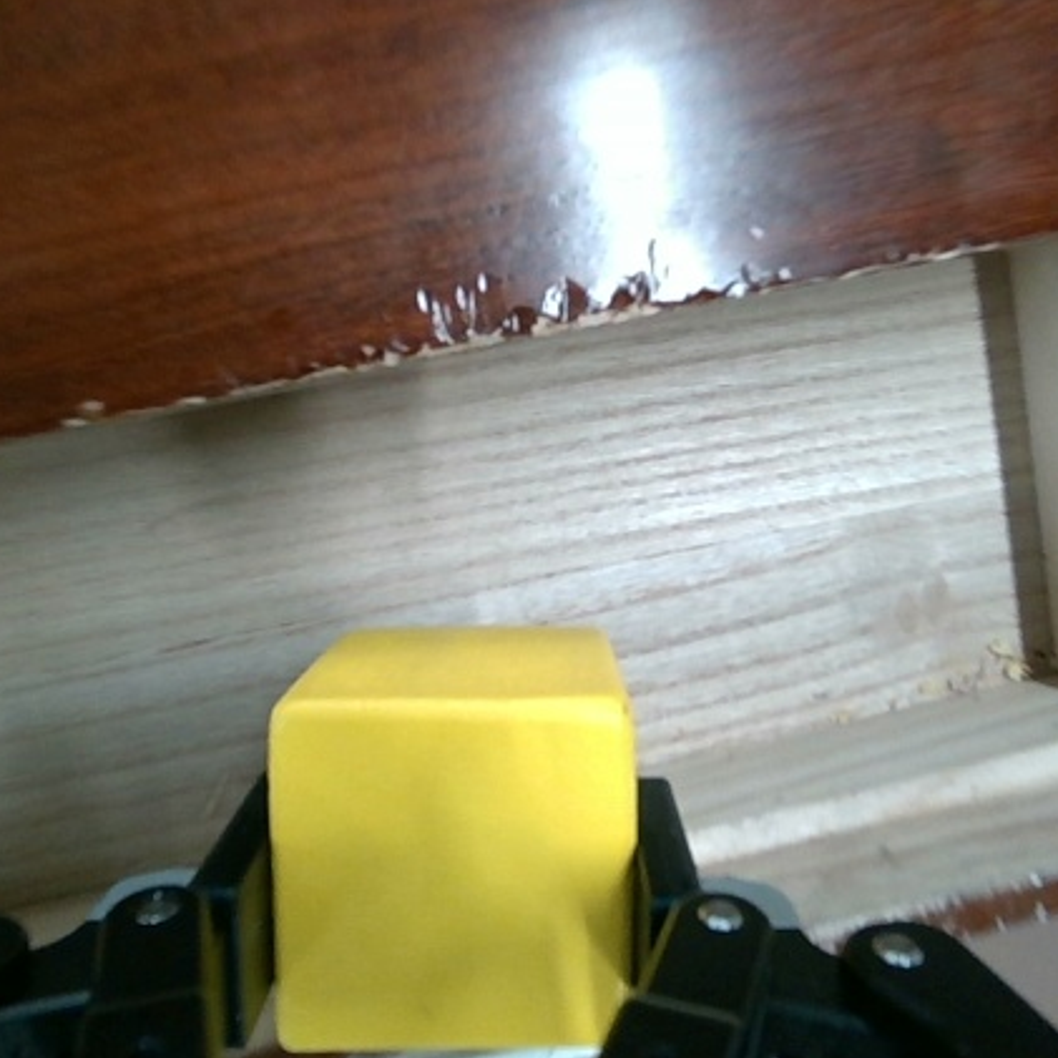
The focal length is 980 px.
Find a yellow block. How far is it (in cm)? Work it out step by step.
Location: (456, 835)
Opposite edges: (272, 840), (637, 840)
Apparent size = 637 - 272 = 365 px
True size ~ 5.0 cm
Distance = focal length * true size / apparent size = 980 * 5.0 / 365 = 13.4 cm
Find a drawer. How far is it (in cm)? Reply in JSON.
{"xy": [481, 551], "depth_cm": 24.9}
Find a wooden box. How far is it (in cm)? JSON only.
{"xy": [355, 96], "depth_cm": 15.4}
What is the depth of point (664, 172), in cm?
16.1
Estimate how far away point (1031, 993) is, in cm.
36.2
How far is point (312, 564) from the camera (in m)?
0.24
